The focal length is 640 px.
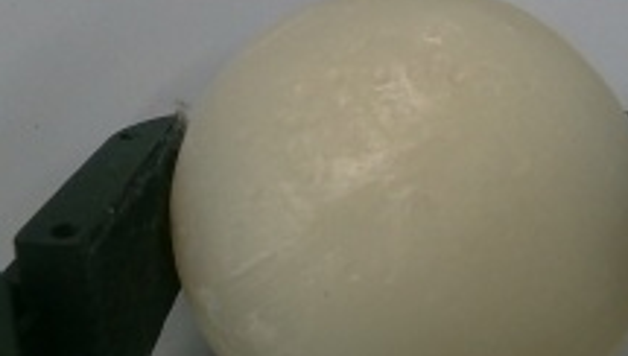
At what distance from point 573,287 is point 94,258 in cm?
5.3

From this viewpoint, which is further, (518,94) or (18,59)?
(18,59)

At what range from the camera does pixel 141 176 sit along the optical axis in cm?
8.0

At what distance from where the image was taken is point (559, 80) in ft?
0.25

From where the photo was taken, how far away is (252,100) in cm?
8.0

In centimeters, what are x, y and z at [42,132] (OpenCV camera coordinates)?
(-5.3, -0.9, 12.4)

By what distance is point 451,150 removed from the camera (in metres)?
0.07

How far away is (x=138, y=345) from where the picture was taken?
0.260 feet

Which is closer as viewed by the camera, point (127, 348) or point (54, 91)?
point (127, 348)

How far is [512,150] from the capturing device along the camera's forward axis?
0.237ft

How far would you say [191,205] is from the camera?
8.0 centimetres

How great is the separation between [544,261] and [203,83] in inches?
3.08

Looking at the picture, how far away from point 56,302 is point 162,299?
1.8 cm

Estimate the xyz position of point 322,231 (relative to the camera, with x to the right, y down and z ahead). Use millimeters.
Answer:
(1, 6, 72)

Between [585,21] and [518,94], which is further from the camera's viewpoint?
[585,21]

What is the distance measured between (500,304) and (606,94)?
1.29 inches

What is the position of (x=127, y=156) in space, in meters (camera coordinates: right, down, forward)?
(-0.024, -0.003, 0.084)

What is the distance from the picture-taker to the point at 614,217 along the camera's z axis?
75 mm

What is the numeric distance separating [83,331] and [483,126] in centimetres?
4.9

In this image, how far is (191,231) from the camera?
0.08 m
